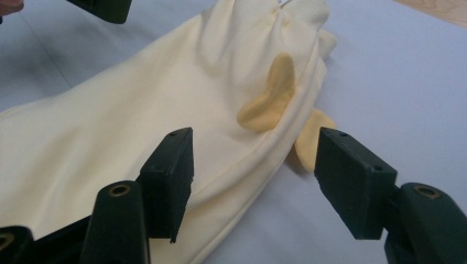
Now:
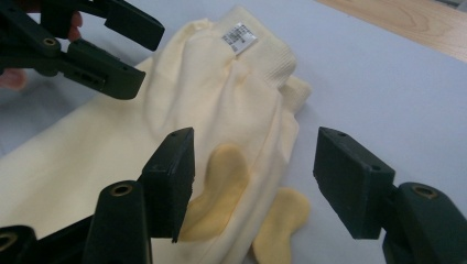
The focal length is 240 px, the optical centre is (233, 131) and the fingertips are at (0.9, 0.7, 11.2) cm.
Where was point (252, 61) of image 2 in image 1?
[294, 9]
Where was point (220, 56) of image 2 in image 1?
[268, 5]
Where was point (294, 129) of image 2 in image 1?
[324, 70]
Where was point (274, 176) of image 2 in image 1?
[311, 96]
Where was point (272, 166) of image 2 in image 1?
[309, 87]
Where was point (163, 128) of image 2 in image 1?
[219, 61]
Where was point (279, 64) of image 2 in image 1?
[316, 12]
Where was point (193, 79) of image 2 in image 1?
[246, 21]
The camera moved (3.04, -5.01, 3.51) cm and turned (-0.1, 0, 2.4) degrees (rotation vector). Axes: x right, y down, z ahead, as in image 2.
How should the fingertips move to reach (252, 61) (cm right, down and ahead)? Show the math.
Match in image 1: (294, 9)
Lens distortion: small
Corrected for the turn = (294, 9) rotated by (0.1, 0, -2.4) degrees = (289, 6)
Shift in y = 6 - 61 = -55 px
Pixels from centre = 6 - 131 = -125 px
Depth = (focal length * move down - pixels from centre * move ahead) / shift = (240 * (-5.01) - (-125) * 3.51) / (-55) = (-1202.4 - (-438.75)) / (-55) = -763.65 / (-55) = 13.9 cm
Right of the camera = (x - centre x) * depth / focal length = (252 - 233) * 13.9 / 240 = 1.1 cm
Down from the camera = (y - centre y) * depth / focal length = (61 - 131) * 13.9 / 240 = -4.1 cm
Offset = (right, down, depth) - fingertips = (1.1, -4.1, 13.9) - (0.9, 0.7, 11.2) = (0.2, -4.8, 2.7) cm
Between the fingers? no
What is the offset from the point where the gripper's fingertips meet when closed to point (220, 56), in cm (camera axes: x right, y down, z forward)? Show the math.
Match in image 1: (268, 5)
Lens distortion: small
Corrected for the turn = (268, 5) rotated by (0.1, 0, -2.4) degrees = (263, 3)
Shift in y = 3 - 56 = -53 px
Pixels from centre = 3 - 131 = -128 px
Depth = (focal length * move down - pixels from centre * move ahead) / shift = (240 * (-5.01) - (-128) * 3.51) / (-53) = (-1202.4 - (-449.28)) / (-53) = -753.12 / (-53) = 14.2 cm
Right of the camera = (x - centre x) * depth / focal length = (220 - 233) * 14.2 / 240 = -0.8 cm
Down from the camera = (y - centre y) * depth / focal length = (56 - 131) * 14.2 / 240 = -4.4 cm
Offset = (right, down, depth) - fingertips = (-0.8, -4.4, 14.2) - (0.9, 0.7, 11.2) = (-1.7, -5.1, 3.0) cm
Between the fingers? no
